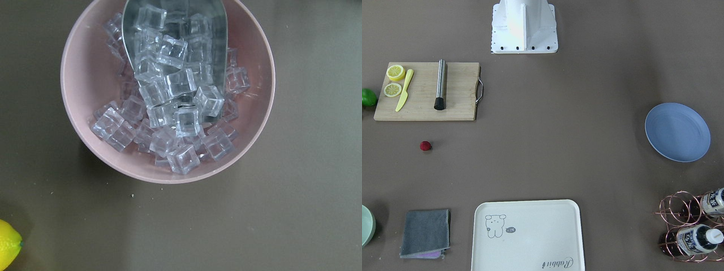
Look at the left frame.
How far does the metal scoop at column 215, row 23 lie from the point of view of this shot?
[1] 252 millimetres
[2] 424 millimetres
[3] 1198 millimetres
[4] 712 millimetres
[1] 252 millimetres
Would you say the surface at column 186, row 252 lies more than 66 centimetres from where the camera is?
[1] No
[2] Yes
[1] No
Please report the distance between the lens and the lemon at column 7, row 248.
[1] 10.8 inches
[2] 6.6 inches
[1] 10.8 inches
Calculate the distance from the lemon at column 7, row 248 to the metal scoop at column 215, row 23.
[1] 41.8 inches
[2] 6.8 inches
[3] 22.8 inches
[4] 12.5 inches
[4] 12.5 inches
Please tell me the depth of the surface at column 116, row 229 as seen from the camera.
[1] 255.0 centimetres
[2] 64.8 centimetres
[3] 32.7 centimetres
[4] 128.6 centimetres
[3] 32.7 centimetres
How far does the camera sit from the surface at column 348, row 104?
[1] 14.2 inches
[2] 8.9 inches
[1] 14.2 inches
